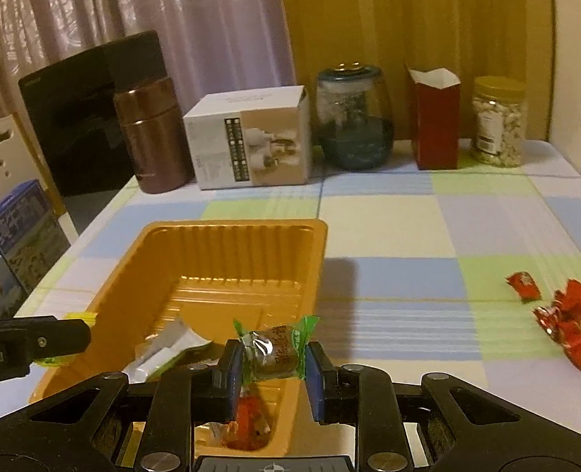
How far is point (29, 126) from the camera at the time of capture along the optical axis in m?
1.379

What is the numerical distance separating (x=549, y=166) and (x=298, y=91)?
0.464 meters

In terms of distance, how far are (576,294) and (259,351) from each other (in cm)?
33.9

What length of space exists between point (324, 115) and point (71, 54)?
1542 millimetres

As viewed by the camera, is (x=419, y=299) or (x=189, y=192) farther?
(x=189, y=192)

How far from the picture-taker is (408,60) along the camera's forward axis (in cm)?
62.5

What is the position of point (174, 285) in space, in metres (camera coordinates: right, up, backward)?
(-0.139, -0.059, -0.447)

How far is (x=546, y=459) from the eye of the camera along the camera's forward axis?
49mm

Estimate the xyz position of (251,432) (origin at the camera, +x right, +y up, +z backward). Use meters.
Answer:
(-0.027, -0.142, -0.254)

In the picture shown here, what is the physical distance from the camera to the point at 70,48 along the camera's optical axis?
1.449 meters

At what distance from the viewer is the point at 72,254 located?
0.539 meters

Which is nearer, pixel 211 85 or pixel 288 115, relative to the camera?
pixel 288 115

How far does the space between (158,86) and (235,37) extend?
1002mm

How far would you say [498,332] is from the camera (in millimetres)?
321

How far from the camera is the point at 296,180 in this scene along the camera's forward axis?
2.027ft

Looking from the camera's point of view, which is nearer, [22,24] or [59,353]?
[59,353]

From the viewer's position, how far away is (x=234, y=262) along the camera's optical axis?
0.438 m
